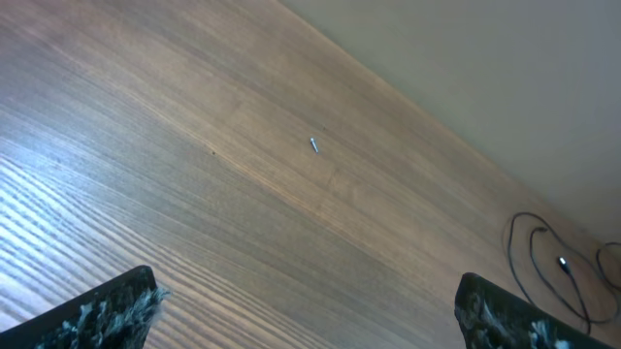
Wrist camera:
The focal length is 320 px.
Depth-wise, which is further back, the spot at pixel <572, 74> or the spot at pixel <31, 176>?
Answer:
the spot at pixel <572, 74>
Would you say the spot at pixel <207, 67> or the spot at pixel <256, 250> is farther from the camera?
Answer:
the spot at pixel <207, 67>
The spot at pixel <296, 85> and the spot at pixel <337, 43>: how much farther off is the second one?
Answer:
roughly 0.121 metres
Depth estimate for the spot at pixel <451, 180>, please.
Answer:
roughly 0.592 metres
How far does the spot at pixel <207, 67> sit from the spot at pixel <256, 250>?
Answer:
roughly 0.266 metres
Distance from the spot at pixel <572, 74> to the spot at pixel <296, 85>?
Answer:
roughly 0.480 metres
